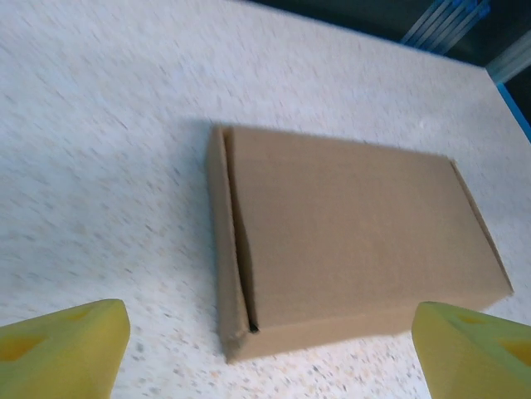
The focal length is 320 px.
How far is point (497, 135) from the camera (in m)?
0.568
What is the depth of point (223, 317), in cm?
22.3
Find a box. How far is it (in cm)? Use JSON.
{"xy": [348, 249], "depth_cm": 25.0}
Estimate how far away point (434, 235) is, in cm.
29.9
